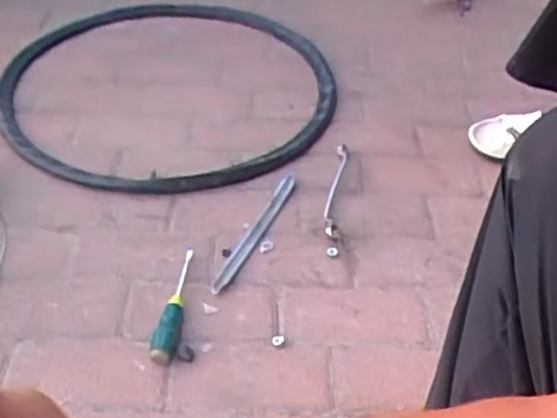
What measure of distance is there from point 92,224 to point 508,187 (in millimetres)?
736

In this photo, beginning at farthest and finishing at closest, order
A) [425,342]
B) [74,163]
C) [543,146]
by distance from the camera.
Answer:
[74,163] > [425,342] > [543,146]

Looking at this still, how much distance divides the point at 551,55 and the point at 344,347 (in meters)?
0.53

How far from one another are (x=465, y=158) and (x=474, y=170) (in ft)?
0.08

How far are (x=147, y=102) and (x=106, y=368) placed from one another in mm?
566

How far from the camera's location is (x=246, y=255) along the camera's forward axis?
0.98 meters

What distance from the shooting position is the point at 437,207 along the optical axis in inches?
44.17

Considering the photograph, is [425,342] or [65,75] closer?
[425,342]

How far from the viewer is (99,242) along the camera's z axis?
1039mm

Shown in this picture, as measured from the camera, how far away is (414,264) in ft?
3.29

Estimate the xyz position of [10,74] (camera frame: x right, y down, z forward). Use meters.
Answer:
(-0.461, -0.231, 1.226)

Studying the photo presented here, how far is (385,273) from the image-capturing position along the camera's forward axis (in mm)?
992

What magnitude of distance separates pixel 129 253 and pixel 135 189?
121mm

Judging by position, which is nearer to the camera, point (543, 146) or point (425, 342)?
point (543, 146)

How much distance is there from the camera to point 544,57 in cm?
104.2

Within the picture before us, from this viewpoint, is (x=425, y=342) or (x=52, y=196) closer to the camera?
(x=425, y=342)

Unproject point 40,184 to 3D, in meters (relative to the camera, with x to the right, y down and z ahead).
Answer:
(-0.364, -0.038, 1.088)

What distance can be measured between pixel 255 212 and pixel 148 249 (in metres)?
0.17

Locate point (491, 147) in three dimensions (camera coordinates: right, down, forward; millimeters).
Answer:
(351, -101, 1170)

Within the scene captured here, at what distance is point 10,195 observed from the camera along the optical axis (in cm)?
104.8

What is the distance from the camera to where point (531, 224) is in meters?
0.44

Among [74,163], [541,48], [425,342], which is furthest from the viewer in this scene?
[74,163]

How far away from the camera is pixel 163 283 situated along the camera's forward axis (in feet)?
3.16
